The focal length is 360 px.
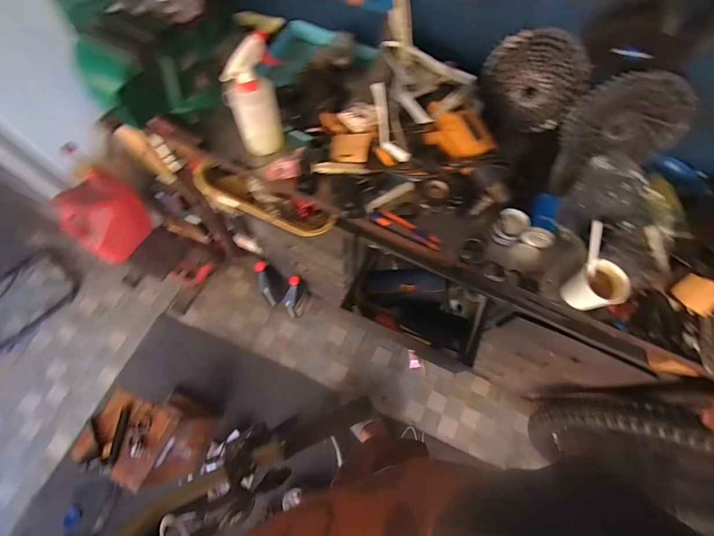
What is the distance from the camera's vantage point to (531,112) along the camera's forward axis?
0.739 m

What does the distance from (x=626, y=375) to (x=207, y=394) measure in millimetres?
1378

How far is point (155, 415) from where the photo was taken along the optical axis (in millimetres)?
1025

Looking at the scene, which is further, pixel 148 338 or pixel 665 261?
pixel 148 338

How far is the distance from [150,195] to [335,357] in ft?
3.183

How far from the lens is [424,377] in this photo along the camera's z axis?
4.862ft

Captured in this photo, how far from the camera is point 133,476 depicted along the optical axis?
3.156 feet

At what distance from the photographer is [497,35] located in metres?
0.708

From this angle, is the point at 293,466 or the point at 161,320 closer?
the point at 293,466

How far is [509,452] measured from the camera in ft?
4.564

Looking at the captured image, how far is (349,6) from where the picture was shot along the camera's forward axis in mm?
776

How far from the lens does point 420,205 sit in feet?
2.439

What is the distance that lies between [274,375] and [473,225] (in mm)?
1069

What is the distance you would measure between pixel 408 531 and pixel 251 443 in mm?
293

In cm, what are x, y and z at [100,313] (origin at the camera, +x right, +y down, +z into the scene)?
(-109.3, 19.4, 155.1)

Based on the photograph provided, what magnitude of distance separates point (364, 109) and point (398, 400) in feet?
3.777

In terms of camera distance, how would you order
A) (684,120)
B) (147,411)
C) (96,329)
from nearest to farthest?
(684,120) → (147,411) → (96,329)

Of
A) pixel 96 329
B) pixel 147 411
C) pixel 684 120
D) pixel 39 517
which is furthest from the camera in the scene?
pixel 96 329

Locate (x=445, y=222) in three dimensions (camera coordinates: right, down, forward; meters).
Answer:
(0.178, -0.092, 0.732)

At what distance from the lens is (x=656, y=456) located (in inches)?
42.09

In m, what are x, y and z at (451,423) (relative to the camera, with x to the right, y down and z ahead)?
(0.368, 0.611, 1.423)

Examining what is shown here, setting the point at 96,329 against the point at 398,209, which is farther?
the point at 96,329

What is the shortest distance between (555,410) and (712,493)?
42.3cm
